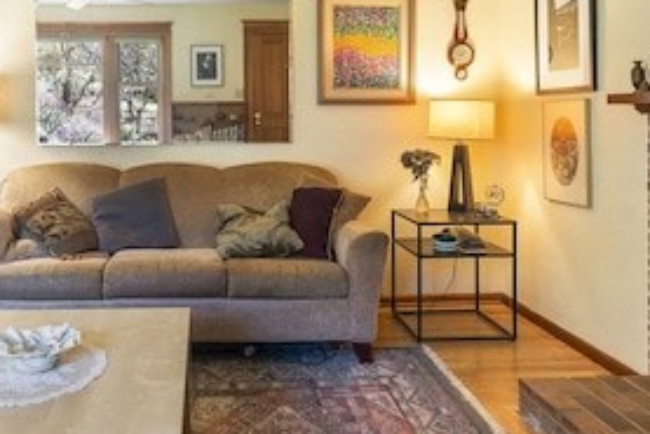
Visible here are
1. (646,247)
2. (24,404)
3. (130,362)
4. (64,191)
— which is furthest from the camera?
(64,191)

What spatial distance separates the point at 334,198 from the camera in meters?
3.58

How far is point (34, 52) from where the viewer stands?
3702 millimetres

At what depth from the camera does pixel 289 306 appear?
10.6ft

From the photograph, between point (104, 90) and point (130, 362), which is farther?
point (104, 90)

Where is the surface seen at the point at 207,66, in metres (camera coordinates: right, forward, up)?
(-0.74, 3.86, 0.93)

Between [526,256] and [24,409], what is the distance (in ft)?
10.1

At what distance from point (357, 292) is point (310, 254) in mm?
347

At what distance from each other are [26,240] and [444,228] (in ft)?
7.84

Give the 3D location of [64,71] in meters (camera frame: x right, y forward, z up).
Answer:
(-1.61, 3.72, 0.89)

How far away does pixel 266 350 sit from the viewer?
11.2ft

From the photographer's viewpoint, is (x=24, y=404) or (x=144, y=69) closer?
(x=24, y=404)

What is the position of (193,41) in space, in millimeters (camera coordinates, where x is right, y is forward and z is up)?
(-821, 3807, 1089)

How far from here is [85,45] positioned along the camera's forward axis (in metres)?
3.70

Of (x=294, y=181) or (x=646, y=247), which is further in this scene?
(x=294, y=181)

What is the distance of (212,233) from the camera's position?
3681mm

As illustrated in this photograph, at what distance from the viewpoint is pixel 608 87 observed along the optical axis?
10.3 feet

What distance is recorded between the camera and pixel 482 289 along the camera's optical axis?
4378mm

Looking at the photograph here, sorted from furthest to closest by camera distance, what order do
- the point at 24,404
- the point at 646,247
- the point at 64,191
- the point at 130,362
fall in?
the point at 64,191
the point at 646,247
the point at 130,362
the point at 24,404

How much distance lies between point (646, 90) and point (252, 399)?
2.05 meters

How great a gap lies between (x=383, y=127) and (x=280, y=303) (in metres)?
1.42

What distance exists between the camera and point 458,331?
150 inches

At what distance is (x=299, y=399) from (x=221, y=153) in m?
1.68
